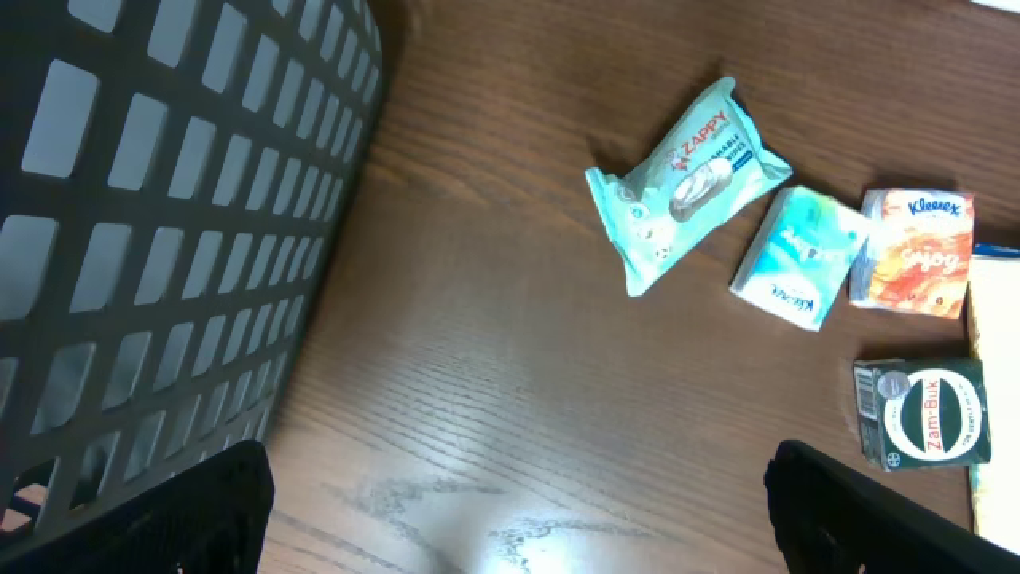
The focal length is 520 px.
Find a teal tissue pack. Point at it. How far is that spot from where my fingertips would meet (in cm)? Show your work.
Where the fingertips would meet: at (508, 471), depth ≈ 9.5 cm
Teal tissue pack: at (813, 233), depth ≈ 30.0 cm
Forward = object depth - fingertip depth = 30.0 - 9.5 = 20.5 cm
Right of the fingertips ≈ 17.6 cm
Down from the fingertips ≈ -6.5 cm
Distance = √(forward² + right² + down²) = √(20.5² + 17.6² + (-6.5)²) = 27.8 cm
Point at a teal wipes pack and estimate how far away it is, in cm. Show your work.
Pixel: (710, 169)
Edges: (609, 235), (758, 133)
Size in pixels = √((758 - 609)² + (235 - 133)²) = 181 px
Real size ≈ 10.3 cm
Distance = focal length × real size / size in pixels = 520 × 10.3 / 181 = 29.6 cm
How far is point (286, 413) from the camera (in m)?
0.36
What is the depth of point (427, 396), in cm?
35.3
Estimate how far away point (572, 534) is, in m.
0.35
